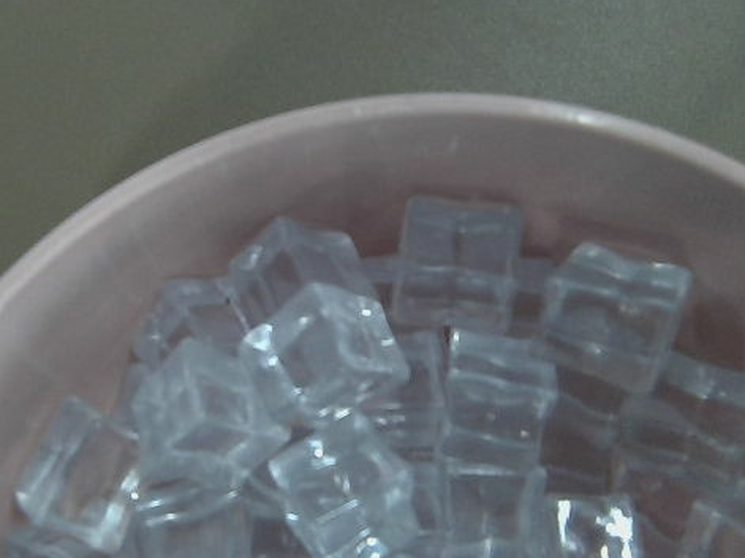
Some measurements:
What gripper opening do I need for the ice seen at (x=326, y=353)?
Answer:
It measures about 0.030m.
